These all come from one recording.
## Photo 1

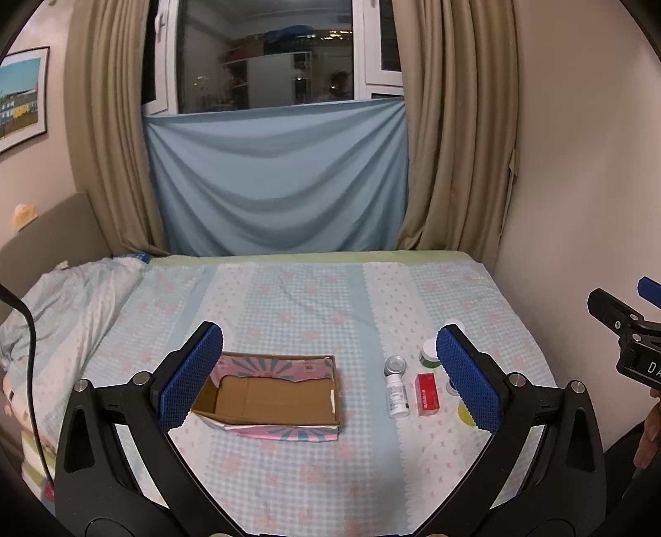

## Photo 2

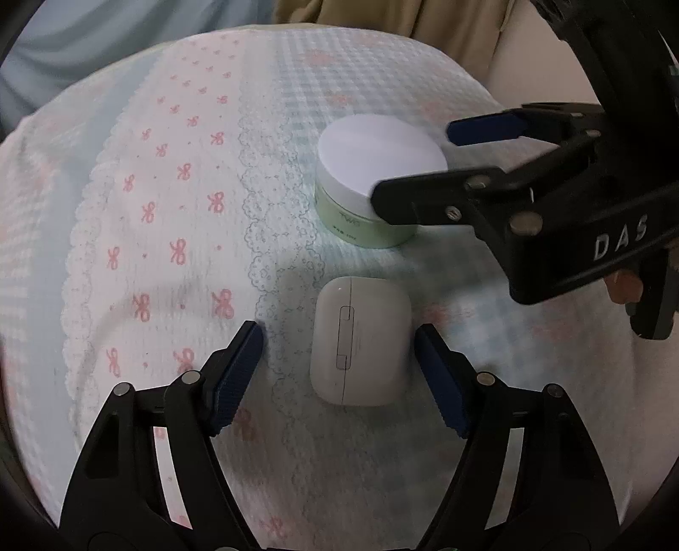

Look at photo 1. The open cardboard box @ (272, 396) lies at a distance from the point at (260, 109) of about 1.034 metres.
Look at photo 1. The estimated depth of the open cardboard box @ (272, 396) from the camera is 0.529 metres.
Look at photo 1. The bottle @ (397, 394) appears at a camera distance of 0.495 metres.
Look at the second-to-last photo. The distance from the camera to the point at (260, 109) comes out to 0.908 metres.
